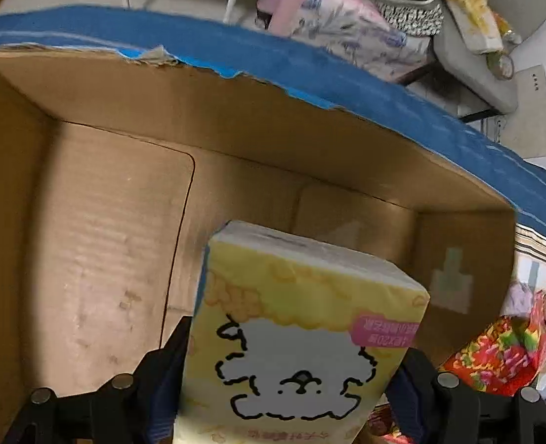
Prompt: Where in the image can you see the yellow tissue pack?
Response: (296, 349)

Prompt: Point to an open cardboard box, then give the depth in centimetres.
Response: (93, 210), 19.3cm

